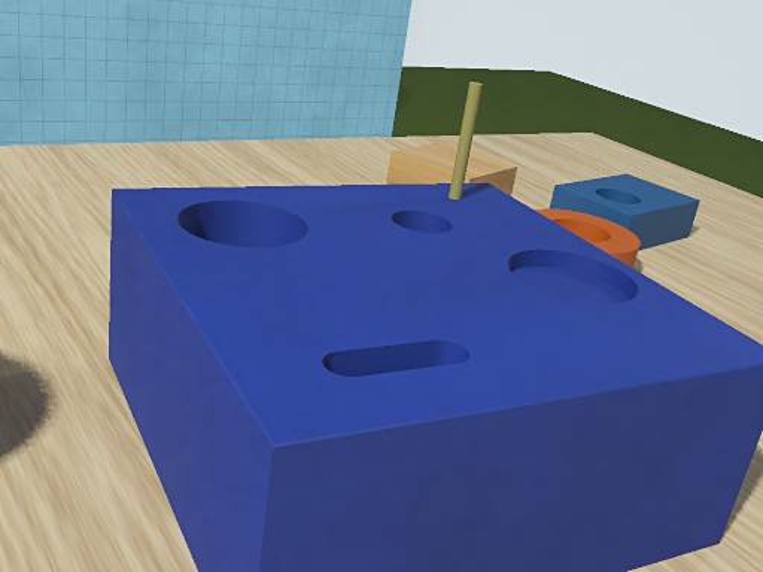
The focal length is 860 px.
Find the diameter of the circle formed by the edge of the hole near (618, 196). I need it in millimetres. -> 26
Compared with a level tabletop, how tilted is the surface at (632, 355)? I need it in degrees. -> 0
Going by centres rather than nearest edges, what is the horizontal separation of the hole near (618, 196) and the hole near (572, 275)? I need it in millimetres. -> 246
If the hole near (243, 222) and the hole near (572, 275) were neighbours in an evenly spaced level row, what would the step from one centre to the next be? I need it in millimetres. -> 101
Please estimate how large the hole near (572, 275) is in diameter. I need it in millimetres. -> 40
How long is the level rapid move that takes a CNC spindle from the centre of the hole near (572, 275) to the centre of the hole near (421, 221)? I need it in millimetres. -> 54
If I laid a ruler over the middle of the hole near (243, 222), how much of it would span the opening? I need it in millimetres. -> 39
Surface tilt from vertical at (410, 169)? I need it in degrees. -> 1
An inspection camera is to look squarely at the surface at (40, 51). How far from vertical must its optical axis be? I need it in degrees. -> 90
